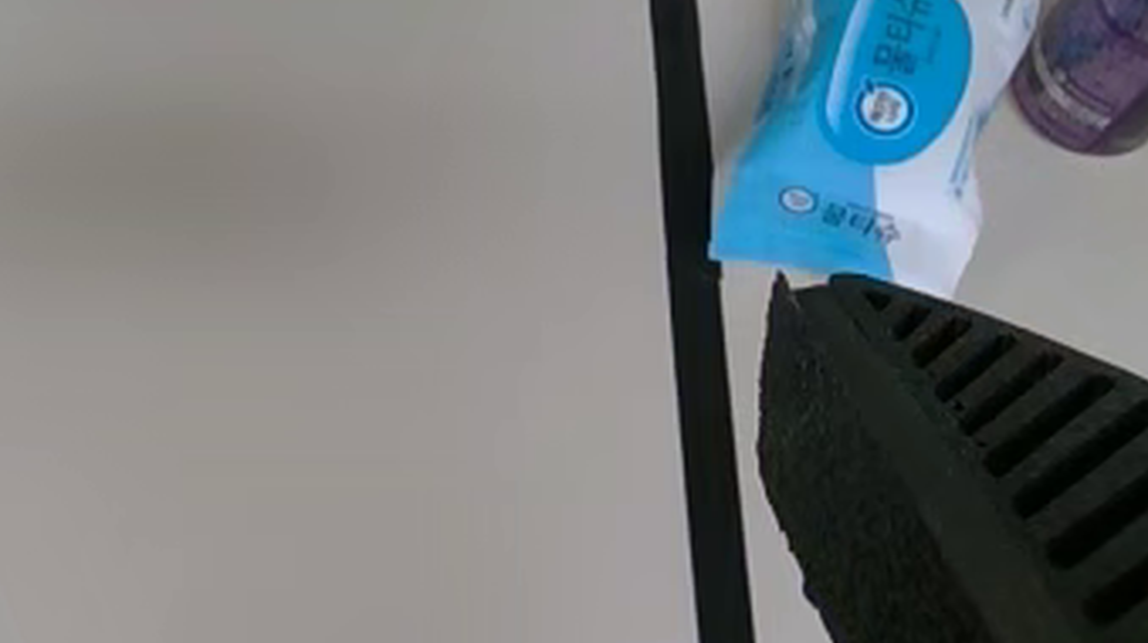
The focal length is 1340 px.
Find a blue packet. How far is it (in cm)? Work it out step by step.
Pixel: (855, 181)
Edge pixels: (774, 81), (975, 140)
Span in the image = sqrt((975 - 774)^2 + (140 - 81)^2) = 209 px
Physical span: about 6.9 cm
Depth = focal length * physical span / span in the image = 1340 * 6.9 / 209 = 44.2 cm
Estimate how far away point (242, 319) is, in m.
0.460
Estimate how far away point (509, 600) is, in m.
0.420
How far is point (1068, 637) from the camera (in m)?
0.072
